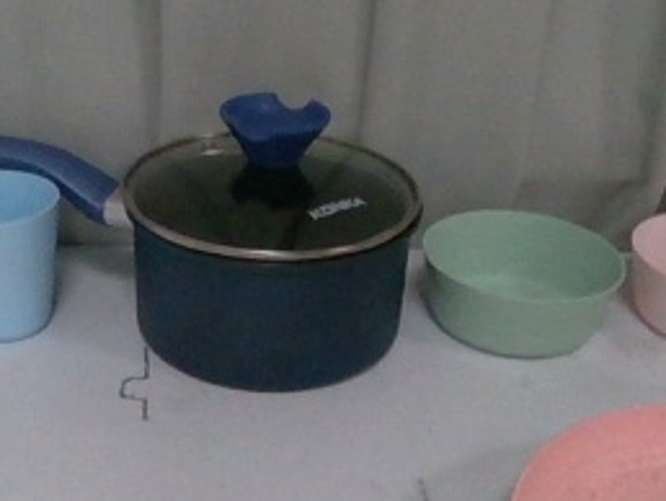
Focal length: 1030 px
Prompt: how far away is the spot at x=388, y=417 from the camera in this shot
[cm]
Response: 56.1 centimetres.

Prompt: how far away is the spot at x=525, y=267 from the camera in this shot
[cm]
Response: 69.1 centimetres.

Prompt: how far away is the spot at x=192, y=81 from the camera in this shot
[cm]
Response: 63.1 centimetres.

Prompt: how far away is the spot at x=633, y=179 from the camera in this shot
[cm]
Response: 71.1 centimetres.

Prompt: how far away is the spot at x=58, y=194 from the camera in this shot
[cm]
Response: 60.5 centimetres.

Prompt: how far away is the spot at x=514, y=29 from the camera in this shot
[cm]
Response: 63.6 centimetres.

